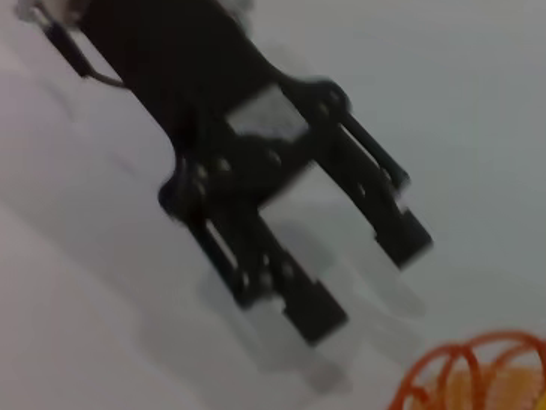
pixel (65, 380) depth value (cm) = 35.3
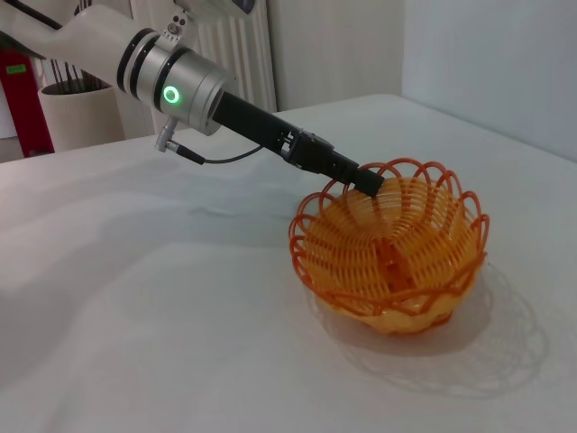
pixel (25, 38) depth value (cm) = 40.4
